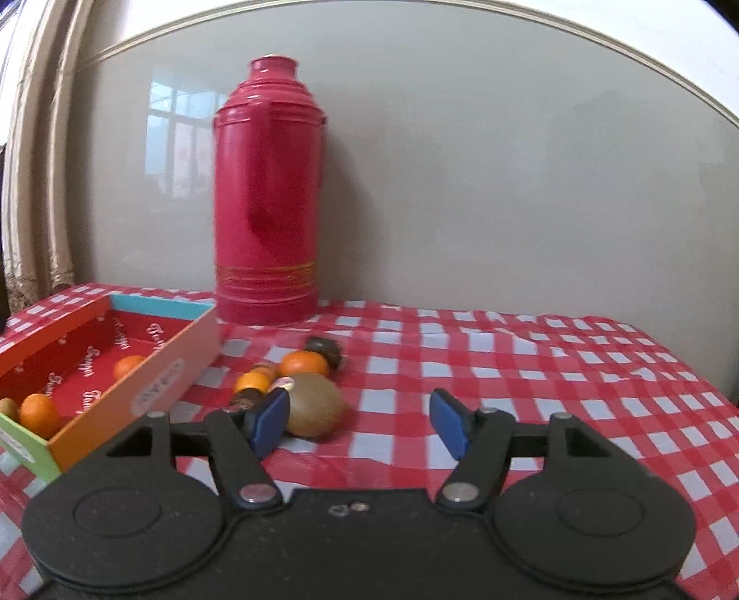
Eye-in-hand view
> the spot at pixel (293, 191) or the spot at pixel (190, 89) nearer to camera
the spot at pixel (293, 191)
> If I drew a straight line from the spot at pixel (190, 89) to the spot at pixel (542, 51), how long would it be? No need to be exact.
approximately 628 millimeters
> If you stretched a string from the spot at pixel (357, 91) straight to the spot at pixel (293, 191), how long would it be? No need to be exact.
approximately 227 millimeters
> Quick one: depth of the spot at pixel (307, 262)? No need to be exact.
approximately 450 millimeters
